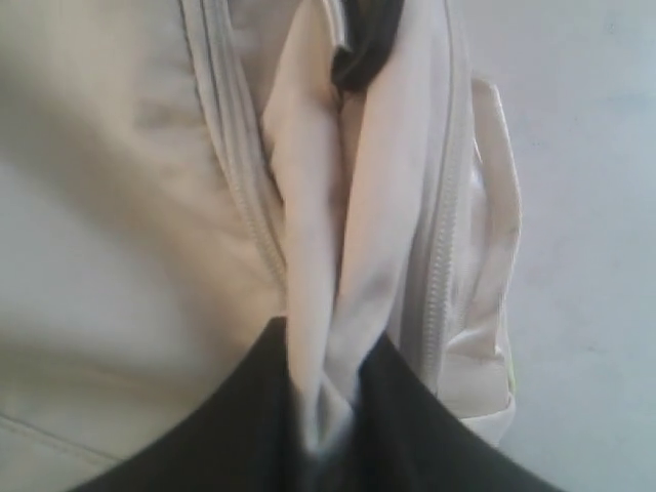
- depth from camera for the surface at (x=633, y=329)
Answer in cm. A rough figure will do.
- Close to 27cm.
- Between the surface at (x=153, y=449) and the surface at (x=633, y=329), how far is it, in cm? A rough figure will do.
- They're about 28cm apart.
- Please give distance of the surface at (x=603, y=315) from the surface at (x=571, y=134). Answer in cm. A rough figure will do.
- Roughly 11cm.
